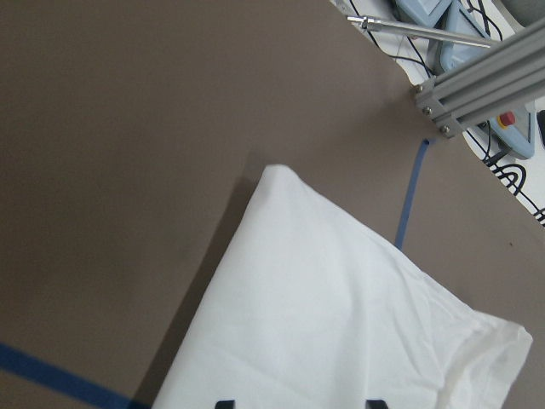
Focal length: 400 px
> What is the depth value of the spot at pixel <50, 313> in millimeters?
195mm
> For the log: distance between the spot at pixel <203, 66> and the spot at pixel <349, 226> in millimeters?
166mm
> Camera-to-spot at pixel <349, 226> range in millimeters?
319mm
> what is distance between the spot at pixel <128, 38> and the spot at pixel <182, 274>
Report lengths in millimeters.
159mm
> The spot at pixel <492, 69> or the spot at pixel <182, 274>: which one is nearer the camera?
the spot at pixel <182, 274>
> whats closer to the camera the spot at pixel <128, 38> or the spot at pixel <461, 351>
the spot at pixel <128, 38>
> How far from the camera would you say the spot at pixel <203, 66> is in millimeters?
289mm
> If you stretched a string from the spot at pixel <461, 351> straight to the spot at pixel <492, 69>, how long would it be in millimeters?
267mm
